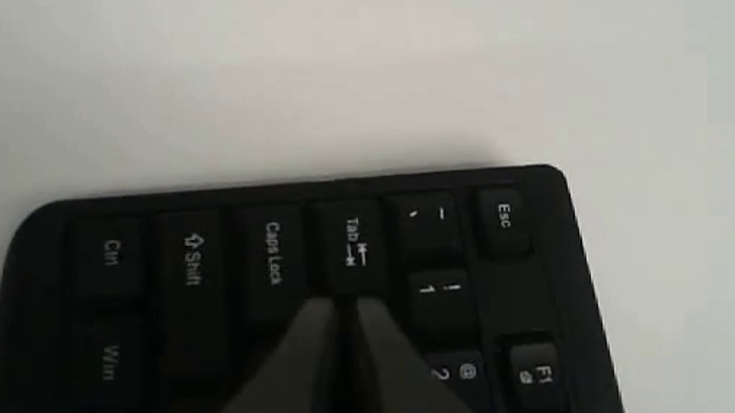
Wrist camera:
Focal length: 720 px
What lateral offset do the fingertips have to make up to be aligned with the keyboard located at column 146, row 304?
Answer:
left: 4.3 cm
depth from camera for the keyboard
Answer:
roughly 16.1 cm
